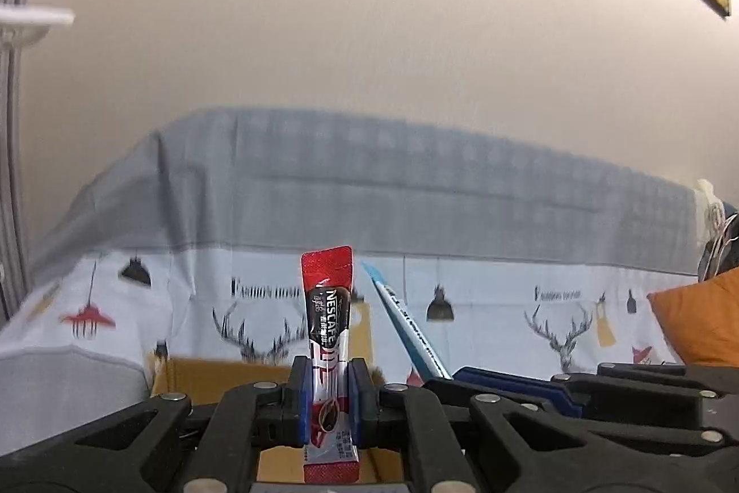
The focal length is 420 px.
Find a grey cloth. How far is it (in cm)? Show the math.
Location: (293, 180)
Edge pixels: (363, 117), (364, 254)
Size in the image = sqrt((364 - 363)^2 + (254 - 117)^2) = 137 px
Physical size ≈ 26.3 cm
Distance = focal length * physical size / size in the image = 420 * 26.3 / 137 = 80.6 cm
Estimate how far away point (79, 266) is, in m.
0.612
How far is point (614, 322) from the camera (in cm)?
85.2
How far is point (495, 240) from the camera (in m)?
0.815
